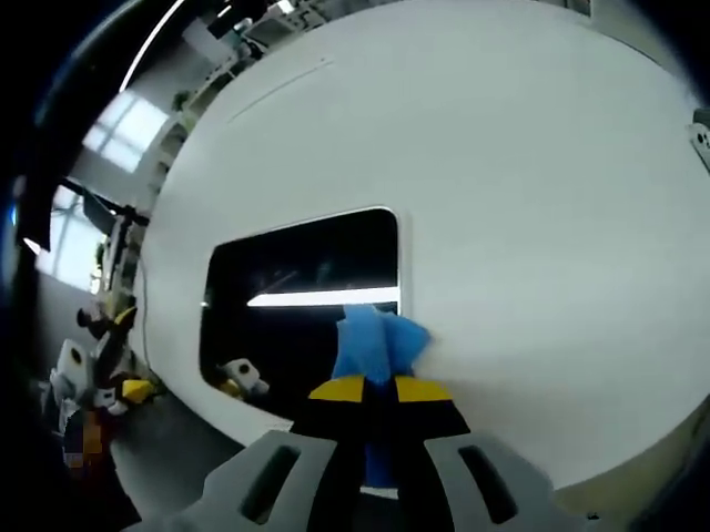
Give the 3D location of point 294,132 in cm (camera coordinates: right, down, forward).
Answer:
(-9.4, -17.7, 25.2)

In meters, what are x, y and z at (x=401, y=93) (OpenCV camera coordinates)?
(0.036, -0.196, 0.203)

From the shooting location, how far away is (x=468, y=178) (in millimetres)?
150

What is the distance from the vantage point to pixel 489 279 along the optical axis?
0.129 meters

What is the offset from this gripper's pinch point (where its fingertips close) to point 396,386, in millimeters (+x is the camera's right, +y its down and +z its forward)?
(1, -4, -34)

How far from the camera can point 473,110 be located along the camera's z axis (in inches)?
6.45

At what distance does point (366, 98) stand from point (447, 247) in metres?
0.210

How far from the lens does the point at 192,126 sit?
242.5cm

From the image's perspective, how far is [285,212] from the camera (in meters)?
0.210

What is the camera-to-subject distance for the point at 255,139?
0.972ft

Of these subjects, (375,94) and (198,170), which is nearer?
(375,94)

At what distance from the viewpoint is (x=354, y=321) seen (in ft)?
0.375

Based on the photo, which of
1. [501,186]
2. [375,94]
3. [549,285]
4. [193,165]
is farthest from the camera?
[193,165]

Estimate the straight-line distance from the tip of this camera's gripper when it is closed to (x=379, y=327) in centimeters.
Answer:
3.2

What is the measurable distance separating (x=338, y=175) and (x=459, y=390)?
0.632 ft

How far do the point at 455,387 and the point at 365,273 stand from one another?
9.3cm

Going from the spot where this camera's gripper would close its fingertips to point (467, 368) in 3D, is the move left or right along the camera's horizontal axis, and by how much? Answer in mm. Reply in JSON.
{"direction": "right", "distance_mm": 47}

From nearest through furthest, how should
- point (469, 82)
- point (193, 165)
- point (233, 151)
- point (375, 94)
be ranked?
point (469, 82) → point (375, 94) → point (233, 151) → point (193, 165)

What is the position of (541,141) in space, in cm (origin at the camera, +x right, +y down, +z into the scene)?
(14.5, -10.7, 13.2)

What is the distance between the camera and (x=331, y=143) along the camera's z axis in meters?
0.215

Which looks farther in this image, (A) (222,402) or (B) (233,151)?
(B) (233,151)

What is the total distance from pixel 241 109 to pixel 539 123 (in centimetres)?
59.3

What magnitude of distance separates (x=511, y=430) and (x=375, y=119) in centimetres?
28.5

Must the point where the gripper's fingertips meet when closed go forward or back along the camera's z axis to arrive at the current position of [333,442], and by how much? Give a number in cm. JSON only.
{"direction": "back", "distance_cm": 7.3}

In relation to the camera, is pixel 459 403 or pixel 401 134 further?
pixel 401 134

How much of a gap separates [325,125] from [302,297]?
198 mm

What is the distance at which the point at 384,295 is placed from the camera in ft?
0.475
